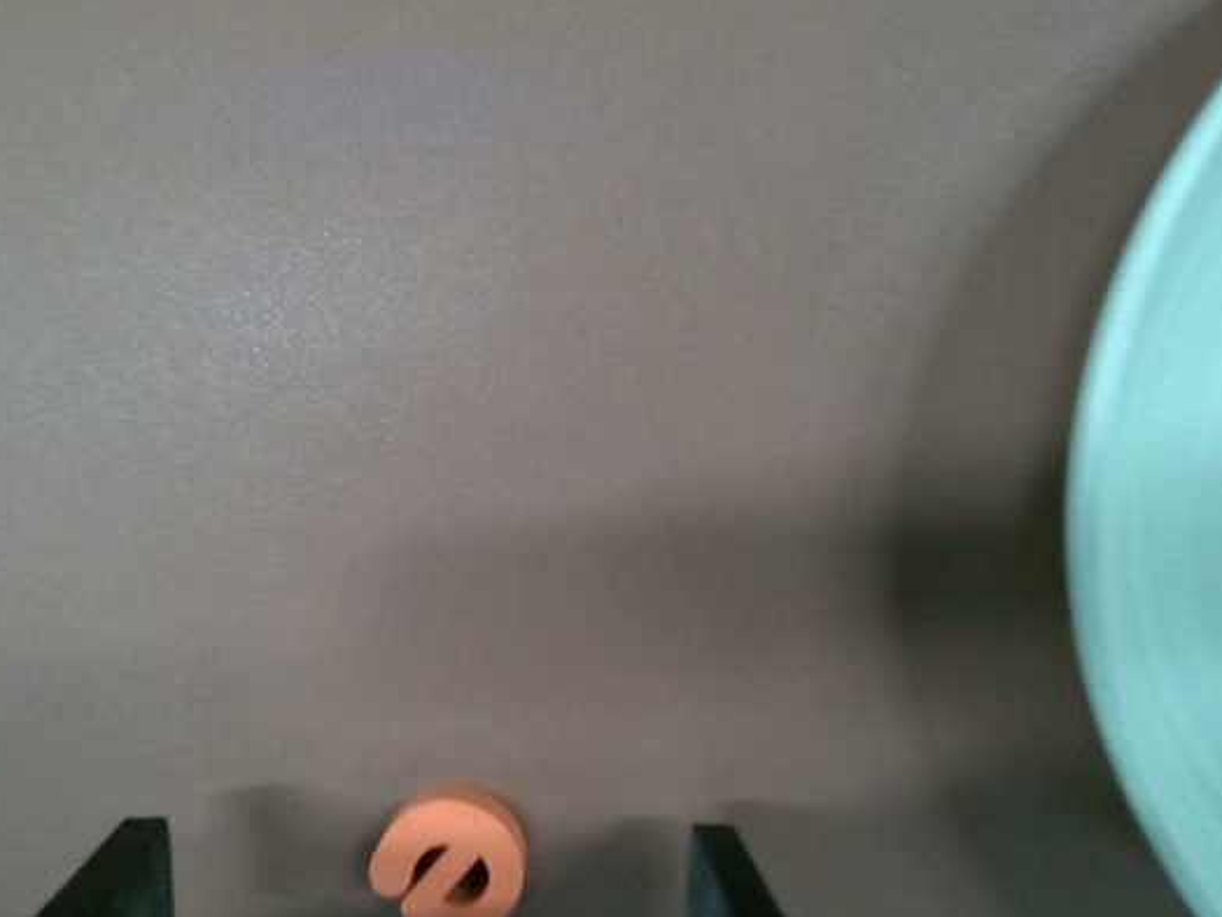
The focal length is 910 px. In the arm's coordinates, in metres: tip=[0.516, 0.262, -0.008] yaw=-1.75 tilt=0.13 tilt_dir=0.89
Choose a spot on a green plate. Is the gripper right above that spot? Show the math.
Green plate: pixel (1153, 474)
Where the gripper would land: (438, 848)
Gap right in the image ≈ 0.113 m
Gap up in the image ≈ 0.066 m
Image right, in the arm's axes = (cos(yaw), sin(yaw)) = (cos(-1.75), sin(-1.75)) = (-0.178, -0.984)
Image up, in the arm's axes = (-sin(yaw), cos(yaw)) = (0.984, -0.178)
Move = gap right × image right + gap up × image up = 0.113 × (-0.178, -0.984) + 0.066 × (0.984, -0.178) = (0.045, -0.123) m
Target = tip + move = (0.516, 0.262) + (0.045, -0.123) = (0.561, 0.139) m
Distance to move = √(0.045² + (-0.123)²) = 0.131 m
Lined up (within 0.02 m)? 0.131 ≥ 0.02, so no
